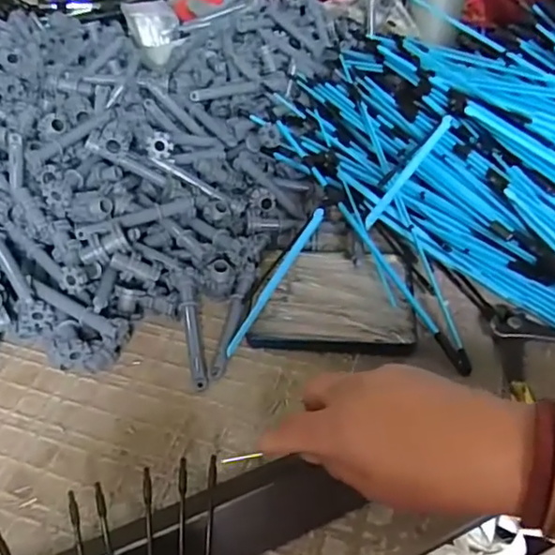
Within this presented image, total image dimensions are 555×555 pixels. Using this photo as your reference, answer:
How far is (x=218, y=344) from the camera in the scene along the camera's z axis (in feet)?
1.396

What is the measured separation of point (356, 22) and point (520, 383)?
0.479m

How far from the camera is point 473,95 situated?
18.04 inches

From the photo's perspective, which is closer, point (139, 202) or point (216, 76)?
point (139, 202)

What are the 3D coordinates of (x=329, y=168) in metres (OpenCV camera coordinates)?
(0.045, -0.095, 0.488)

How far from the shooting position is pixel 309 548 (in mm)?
326

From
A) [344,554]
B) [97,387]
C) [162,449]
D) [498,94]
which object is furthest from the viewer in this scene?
[498,94]

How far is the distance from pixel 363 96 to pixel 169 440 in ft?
1.108

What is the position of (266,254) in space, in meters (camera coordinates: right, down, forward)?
(-0.009, -0.020, 0.484)

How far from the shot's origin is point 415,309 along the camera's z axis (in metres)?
0.422

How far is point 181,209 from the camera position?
466mm

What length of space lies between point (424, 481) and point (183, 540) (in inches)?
5.47

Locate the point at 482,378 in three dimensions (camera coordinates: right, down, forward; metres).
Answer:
(0.145, 0.072, 0.397)

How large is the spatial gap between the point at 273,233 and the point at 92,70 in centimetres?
27.2

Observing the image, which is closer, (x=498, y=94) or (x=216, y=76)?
(x=498, y=94)

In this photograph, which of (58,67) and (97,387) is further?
(58,67)

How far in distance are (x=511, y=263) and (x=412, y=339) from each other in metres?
0.097

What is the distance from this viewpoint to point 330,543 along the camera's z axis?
327 millimetres

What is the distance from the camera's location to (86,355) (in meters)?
0.403

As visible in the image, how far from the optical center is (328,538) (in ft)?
1.078

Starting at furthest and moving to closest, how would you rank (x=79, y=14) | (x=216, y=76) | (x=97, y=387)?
(x=79, y=14), (x=216, y=76), (x=97, y=387)

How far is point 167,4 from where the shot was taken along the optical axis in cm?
68.9

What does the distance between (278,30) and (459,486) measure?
53.4cm
